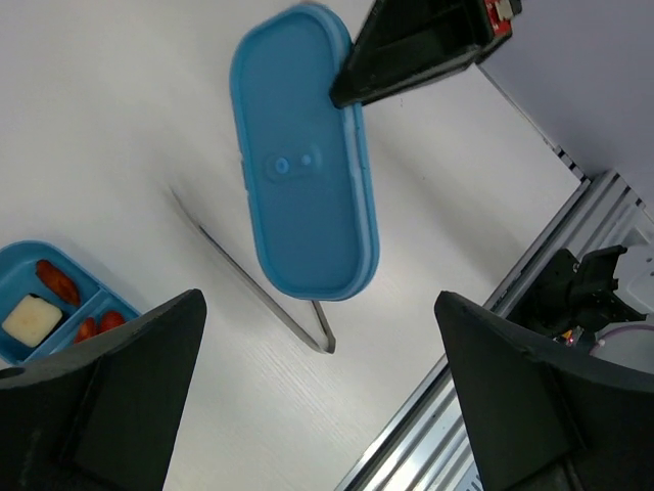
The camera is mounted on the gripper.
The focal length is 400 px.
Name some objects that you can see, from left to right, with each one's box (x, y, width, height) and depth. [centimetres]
1. blue lunch box: [0, 241, 139, 124], 40.3 cm
2. white bread piece: [2, 295, 61, 53], 38.0 cm

